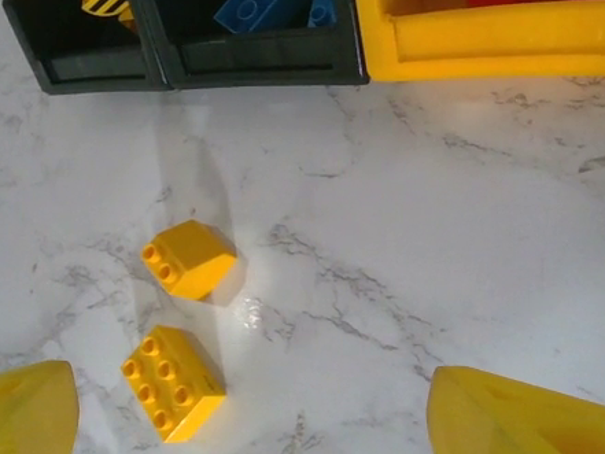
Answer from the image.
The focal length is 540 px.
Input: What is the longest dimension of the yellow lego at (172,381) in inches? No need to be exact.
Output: 2 in
